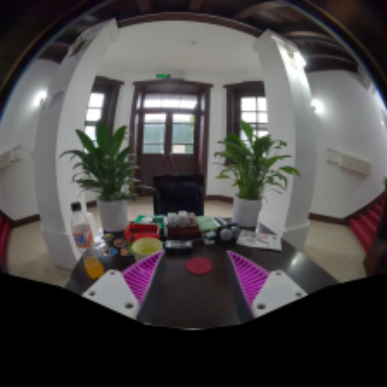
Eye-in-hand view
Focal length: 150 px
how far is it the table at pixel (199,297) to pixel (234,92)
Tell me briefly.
They're about 403 cm apart.
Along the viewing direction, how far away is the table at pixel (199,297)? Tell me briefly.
Roughly 33 cm from the viewpoint.
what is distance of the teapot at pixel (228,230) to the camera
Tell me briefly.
Somewhere near 62 cm.
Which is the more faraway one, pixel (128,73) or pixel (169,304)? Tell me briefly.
It would be pixel (128,73).
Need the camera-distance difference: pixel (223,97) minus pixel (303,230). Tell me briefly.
It's 184 cm deeper.
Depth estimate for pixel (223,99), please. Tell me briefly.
I'd estimate 315 cm.
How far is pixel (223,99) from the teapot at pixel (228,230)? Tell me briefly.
~357 cm
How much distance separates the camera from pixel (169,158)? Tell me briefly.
About 375 cm from the camera.
